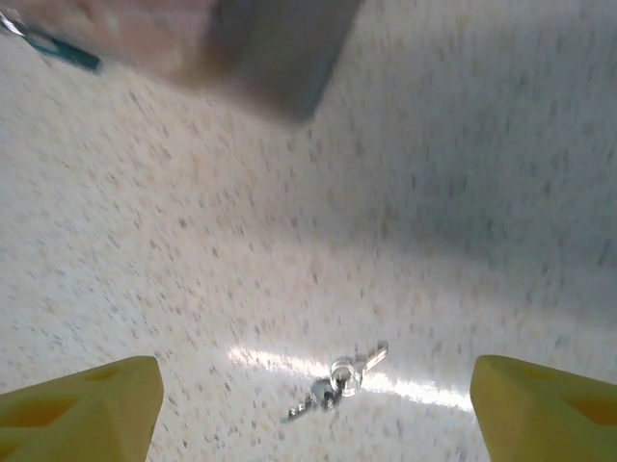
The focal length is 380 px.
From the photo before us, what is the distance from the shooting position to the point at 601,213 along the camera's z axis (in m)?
0.133

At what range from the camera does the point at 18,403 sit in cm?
7.0

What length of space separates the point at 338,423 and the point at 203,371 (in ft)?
0.245

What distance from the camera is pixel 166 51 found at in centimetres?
9.1

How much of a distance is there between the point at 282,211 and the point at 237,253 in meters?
0.032

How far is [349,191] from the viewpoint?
0.164 metres

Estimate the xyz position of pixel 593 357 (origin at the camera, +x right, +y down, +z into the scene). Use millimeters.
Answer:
(103, 45, 136)

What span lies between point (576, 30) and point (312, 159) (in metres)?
0.107

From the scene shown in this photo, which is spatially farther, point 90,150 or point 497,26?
point 90,150

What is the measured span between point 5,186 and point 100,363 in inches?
5.22

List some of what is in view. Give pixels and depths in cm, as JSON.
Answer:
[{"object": "table", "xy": [424, 390], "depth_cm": 15.8}, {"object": "key", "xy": [337, 377], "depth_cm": 17.1}]

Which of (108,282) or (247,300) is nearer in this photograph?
(247,300)

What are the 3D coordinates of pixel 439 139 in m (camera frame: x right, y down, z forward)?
(0.052, -0.038, 0.150)

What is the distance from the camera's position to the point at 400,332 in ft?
0.524

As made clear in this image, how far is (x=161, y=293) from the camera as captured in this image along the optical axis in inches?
8.00

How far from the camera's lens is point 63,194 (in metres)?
0.225

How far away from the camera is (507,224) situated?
14.3cm

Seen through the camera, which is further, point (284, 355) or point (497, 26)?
point (284, 355)
